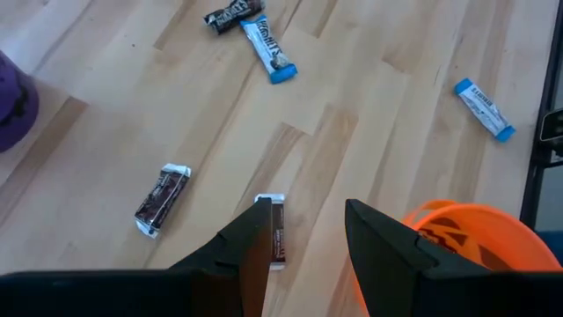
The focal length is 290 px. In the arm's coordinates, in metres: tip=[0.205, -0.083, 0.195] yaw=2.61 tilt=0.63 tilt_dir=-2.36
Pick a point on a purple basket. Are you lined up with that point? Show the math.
Purple basket: at (18, 92)
Going straight down, the gripper lands at: (260, 228)
Gap right in the image ~ -0.236 m
Gap up in the image ~ 0.126 m
Image right, in the arm's axes = (cos(yaw), sin(yaw)) = (cos(2.61), sin(2.61)) = (-0.862, 0.507)
Image up, in the arm's axes = (-sin(yaw), cos(yaw)) = (-0.507, -0.862)
Move = gap right * image right + gap up * image up = -0.236 * (-0.862, 0.507) + 0.126 * (-0.507, -0.862) = (0.140, -0.228) m
Target = tip + move = (0.205, -0.083) + (0.140, -0.228) = (0.345, -0.311) m
Distance to move = sqrt(0.140**2 + (-0.228)**2) = 0.268 m
Lined up (within 0.02 m)? 0.268 >= 0.02, so no
